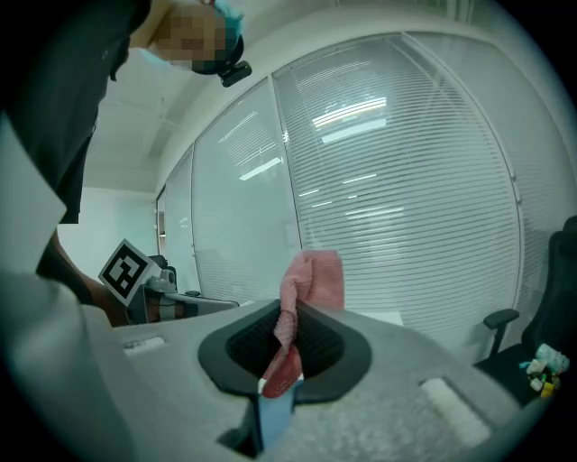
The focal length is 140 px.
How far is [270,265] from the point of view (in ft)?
2.388

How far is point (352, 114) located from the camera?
20.18 inches

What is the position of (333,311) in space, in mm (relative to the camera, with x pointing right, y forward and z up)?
(30, 82, -55)

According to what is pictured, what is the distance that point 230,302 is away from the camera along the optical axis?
176mm

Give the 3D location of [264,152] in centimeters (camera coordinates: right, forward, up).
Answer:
(-15.3, 75.8, 47.7)

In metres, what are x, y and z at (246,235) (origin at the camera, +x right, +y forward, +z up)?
(-0.264, 0.812, -0.027)

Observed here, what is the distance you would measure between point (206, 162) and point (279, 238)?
1.078 metres

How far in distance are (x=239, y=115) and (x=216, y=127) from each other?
13.41 inches

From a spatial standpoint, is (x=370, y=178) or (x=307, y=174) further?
(x=307, y=174)

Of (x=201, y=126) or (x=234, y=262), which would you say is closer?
(x=234, y=262)

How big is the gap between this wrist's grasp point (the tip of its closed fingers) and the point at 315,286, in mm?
33

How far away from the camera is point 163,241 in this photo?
1940mm

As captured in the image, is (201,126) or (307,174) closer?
(307,174)

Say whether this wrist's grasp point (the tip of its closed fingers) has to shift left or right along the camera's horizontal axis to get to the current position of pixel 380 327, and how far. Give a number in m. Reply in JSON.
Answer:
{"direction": "right", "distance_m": 0.054}

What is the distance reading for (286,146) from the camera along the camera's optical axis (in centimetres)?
68.5

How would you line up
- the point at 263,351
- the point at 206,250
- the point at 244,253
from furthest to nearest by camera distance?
the point at 206,250 > the point at 244,253 > the point at 263,351

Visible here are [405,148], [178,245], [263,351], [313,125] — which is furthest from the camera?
[178,245]

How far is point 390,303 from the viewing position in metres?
0.448

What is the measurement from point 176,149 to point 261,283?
88.37 inches

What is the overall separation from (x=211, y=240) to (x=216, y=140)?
0.926 m

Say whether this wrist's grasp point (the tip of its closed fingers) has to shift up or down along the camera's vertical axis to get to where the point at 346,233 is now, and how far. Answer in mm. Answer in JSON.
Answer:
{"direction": "up", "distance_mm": 42}

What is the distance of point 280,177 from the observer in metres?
0.699

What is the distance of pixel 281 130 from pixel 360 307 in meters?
1.008

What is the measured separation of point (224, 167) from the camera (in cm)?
94.6

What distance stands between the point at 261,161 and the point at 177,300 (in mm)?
814

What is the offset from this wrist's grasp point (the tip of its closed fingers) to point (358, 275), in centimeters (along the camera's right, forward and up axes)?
(29.6, 41.4, -13.6)

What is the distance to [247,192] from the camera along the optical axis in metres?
0.816
